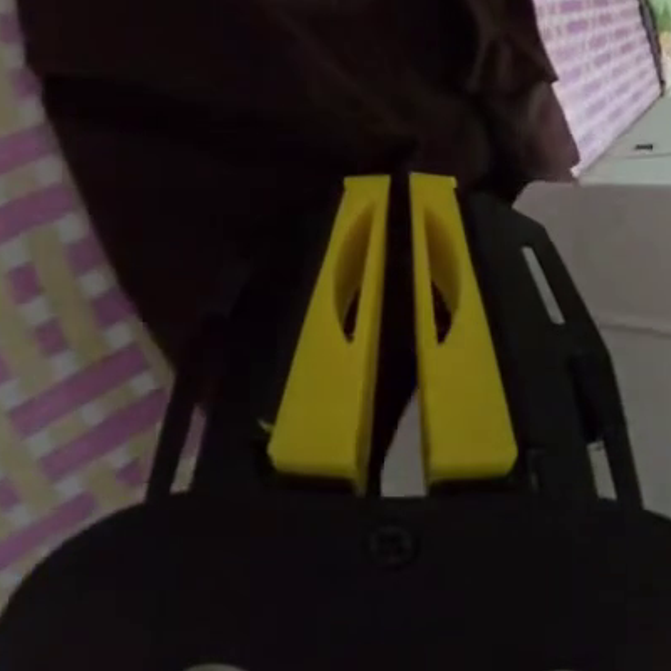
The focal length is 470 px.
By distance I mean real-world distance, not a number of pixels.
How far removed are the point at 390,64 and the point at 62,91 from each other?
0.674 ft

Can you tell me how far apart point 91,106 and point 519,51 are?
0.351m

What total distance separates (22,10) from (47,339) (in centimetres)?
15.6

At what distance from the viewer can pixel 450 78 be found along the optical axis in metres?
0.309

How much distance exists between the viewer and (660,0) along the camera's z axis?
600 mm

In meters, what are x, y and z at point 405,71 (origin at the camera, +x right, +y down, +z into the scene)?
(0.045, -0.179, 0.285)

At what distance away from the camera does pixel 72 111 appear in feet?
0.628

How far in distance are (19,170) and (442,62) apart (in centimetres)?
28.9

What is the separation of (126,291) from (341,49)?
7.35 inches

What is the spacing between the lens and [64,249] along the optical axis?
0.686 ft

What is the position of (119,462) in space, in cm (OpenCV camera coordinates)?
(-11.3, 7.2, 24.4)

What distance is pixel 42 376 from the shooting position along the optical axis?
0.215m

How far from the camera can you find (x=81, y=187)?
206mm

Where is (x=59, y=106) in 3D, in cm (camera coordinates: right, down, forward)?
(-13.6, -9.6, 18.8)

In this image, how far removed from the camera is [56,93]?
18.6cm

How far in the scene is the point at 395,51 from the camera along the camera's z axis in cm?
27.7

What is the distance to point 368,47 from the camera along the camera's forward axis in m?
0.264

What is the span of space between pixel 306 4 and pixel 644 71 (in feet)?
2.539
